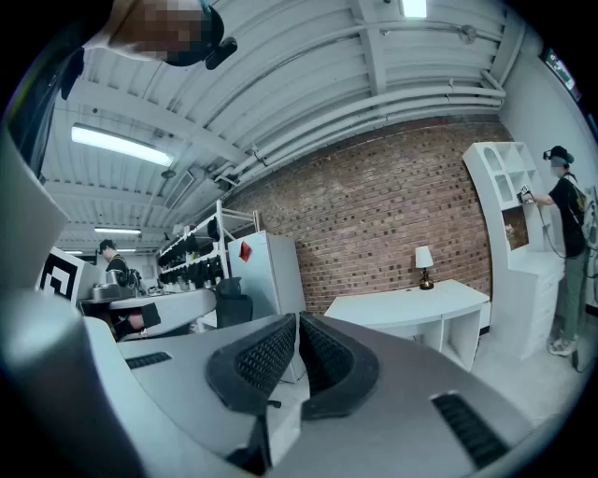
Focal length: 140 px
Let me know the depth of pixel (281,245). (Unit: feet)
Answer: 4.4
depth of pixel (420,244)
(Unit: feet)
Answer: 3.7
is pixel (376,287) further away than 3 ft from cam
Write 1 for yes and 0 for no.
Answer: 1
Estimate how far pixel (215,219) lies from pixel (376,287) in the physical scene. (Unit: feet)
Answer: 5.8
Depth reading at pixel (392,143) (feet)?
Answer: 4.0
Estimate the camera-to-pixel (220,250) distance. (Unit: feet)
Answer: 4.3
